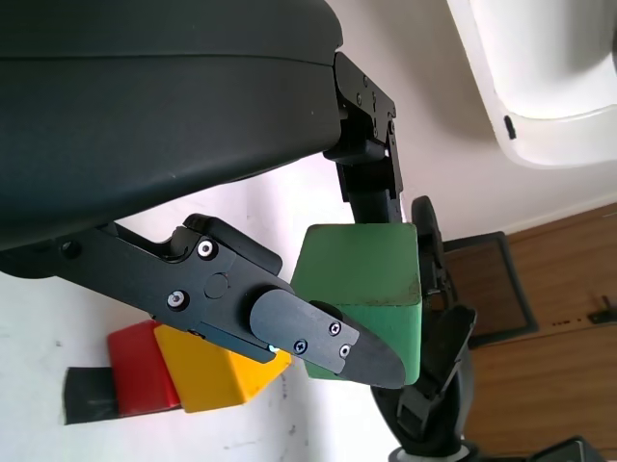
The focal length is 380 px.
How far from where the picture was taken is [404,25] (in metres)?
0.35

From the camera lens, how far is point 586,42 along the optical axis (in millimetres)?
380

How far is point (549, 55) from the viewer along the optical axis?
1.287 feet

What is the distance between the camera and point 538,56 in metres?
0.39

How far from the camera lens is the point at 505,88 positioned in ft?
1.44

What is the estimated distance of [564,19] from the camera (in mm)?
349

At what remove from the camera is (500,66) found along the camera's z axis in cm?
40.2

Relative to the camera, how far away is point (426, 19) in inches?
13.71

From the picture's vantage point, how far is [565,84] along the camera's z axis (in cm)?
44.1
